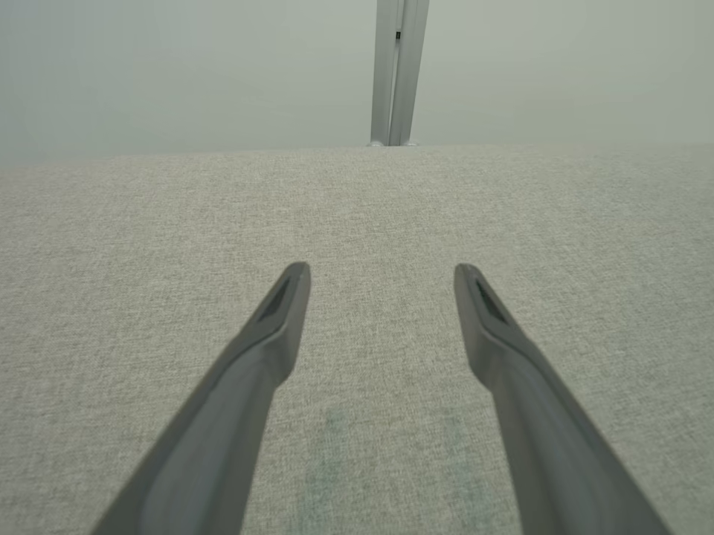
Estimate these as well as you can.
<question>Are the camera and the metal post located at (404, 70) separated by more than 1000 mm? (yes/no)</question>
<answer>No.</answer>
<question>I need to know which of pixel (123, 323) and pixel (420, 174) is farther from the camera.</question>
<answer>My answer is pixel (420, 174).</answer>
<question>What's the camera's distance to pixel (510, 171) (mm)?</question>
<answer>Roughly 317 mm.</answer>
